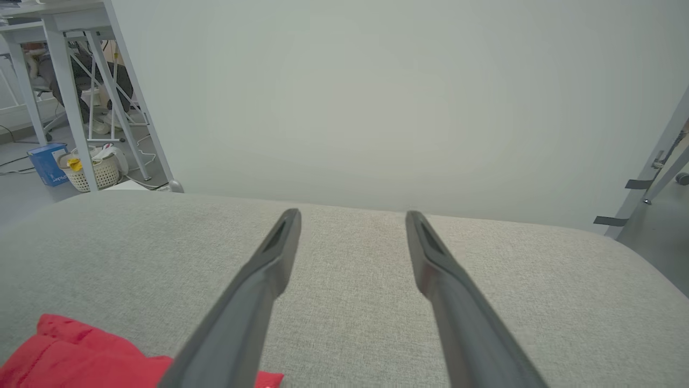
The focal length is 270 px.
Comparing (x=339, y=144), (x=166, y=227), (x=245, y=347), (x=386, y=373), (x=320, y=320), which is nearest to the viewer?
(x=245, y=347)

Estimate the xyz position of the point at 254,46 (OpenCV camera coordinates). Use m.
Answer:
(-0.177, -0.292, 0.521)

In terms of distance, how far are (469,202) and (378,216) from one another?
25.8 centimetres

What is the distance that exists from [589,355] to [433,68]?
1.432 feet

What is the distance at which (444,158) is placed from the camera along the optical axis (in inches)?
21.05

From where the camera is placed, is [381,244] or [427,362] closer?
[427,362]

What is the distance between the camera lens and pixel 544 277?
0.306 m

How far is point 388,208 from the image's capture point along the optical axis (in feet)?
2.055

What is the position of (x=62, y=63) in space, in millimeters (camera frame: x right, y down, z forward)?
(-932, -432, 825)

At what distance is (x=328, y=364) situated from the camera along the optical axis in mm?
220

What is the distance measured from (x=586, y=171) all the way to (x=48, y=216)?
3.174ft

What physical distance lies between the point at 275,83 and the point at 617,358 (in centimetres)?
63.0

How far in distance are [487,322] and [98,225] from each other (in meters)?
0.532

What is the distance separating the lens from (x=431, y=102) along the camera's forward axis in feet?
1.602

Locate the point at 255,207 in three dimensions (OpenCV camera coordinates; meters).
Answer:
(-0.146, 0.023, 0.442)

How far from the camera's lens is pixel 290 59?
51.5cm

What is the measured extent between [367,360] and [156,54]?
73.7cm

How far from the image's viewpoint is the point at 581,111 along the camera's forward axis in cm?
43.5

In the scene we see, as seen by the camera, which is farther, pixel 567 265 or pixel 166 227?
pixel 166 227

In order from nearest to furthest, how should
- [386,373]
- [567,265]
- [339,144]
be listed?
[386,373], [567,265], [339,144]

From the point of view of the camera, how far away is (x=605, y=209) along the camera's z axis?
0.501m

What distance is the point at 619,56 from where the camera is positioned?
0.385 metres

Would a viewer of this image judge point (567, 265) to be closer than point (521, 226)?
Yes
